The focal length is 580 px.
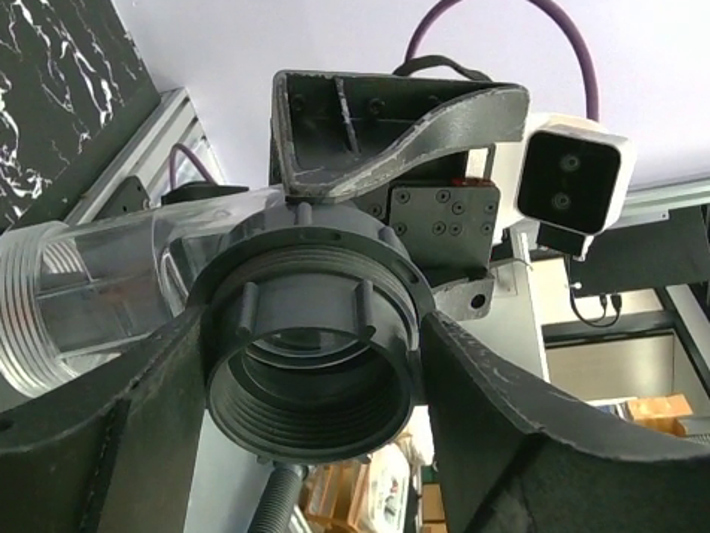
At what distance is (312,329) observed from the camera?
129 millimetres

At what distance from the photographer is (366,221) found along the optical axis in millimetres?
158

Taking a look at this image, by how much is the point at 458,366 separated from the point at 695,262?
0.973 m

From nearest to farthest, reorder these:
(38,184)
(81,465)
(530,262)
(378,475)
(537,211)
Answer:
1. (81,465)
2. (537,211)
3. (38,184)
4. (530,262)
5. (378,475)

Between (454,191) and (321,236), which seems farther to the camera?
(454,191)

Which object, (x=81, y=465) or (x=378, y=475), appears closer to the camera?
(x=81, y=465)

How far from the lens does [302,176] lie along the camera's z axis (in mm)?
166

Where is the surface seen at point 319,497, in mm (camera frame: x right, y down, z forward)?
(-162, 1048, 2670)

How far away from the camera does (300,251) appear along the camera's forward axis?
142 millimetres

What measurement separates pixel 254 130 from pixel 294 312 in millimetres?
696

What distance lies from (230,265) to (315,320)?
3.0 cm

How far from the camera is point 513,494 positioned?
0.079 m

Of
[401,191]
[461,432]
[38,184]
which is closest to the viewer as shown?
[461,432]

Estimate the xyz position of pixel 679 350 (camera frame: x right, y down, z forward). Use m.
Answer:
(2.477, 0.636, 4.592)

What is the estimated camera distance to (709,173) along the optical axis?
0.796 m

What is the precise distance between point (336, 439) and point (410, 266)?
48 millimetres

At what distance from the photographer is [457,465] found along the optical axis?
4.32 inches

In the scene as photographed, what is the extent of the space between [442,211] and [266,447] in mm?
142

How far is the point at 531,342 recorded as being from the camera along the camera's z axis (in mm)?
1104

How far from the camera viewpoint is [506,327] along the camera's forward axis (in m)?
1.130

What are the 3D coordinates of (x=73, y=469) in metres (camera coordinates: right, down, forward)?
(-0.031, 0.023, 0.063)

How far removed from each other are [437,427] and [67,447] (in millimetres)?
81

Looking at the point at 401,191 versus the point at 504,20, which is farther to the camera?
the point at 504,20
